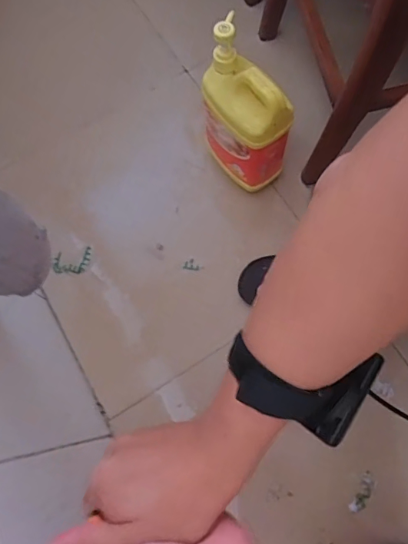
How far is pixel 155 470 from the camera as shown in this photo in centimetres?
29.9

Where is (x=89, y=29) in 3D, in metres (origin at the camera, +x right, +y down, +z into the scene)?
(-0.276, -0.585, 1.093)

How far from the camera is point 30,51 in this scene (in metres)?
1.114

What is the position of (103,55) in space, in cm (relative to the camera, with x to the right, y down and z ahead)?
(-25.0, -53.9, 112.9)

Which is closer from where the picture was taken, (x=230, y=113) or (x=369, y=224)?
(x=369, y=224)

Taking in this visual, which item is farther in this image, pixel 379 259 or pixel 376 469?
pixel 376 469

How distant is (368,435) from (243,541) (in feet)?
1.558

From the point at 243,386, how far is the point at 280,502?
1.688 feet

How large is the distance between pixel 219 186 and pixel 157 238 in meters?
0.145

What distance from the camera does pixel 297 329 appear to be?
254mm

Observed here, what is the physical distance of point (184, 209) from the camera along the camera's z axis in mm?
809

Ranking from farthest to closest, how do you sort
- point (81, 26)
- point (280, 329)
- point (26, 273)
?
1. point (81, 26)
2. point (26, 273)
3. point (280, 329)

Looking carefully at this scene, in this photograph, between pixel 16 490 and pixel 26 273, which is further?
pixel 26 273

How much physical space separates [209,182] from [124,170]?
15.6 centimetres

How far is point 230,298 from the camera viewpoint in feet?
2.529

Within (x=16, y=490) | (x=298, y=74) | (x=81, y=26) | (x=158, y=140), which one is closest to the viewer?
(x=16, y=490)

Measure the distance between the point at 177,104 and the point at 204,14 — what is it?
20.9cm

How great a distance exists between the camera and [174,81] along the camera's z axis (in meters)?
0.885

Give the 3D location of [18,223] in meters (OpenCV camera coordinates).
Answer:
(-0.164, -0.043, 0.408)

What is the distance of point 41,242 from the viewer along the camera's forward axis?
17.96 inches

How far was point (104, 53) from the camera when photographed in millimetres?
1124

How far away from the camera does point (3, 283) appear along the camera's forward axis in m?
0.461

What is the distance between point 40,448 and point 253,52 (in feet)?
2.803
